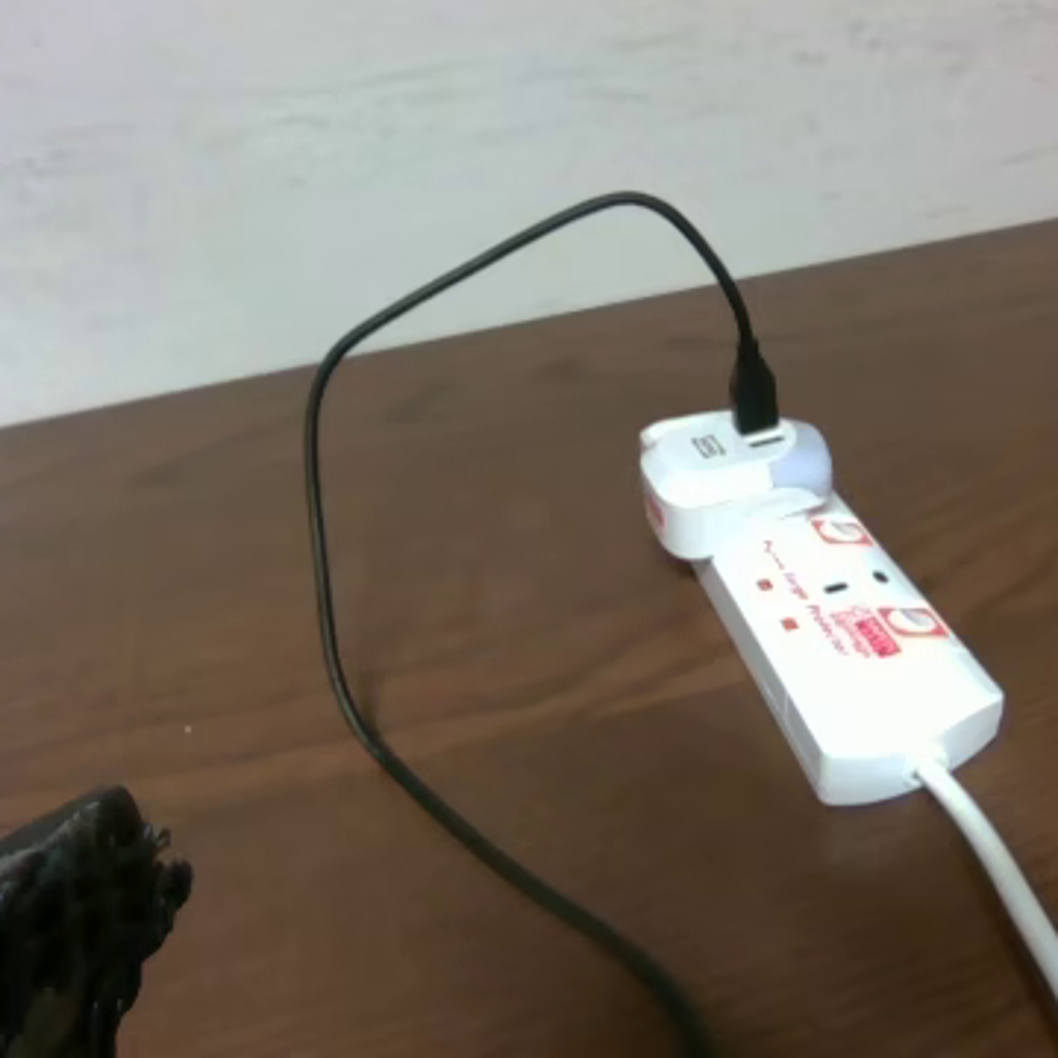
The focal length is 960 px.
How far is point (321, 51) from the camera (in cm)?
50.7
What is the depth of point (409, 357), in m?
0.588
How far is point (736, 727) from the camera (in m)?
0.312
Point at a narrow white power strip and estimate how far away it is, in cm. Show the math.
Pixel: (886, 700)
Edges: (815, 792), (983, 673)
Size in pixels = √((983 − 815)² + (792 − 673)²) = 206 px
Actual size ≈ 6.2 cm
Depth = focal length × actual size / size in pixels = 960 × 6.2 / 206 = 28.9 cm
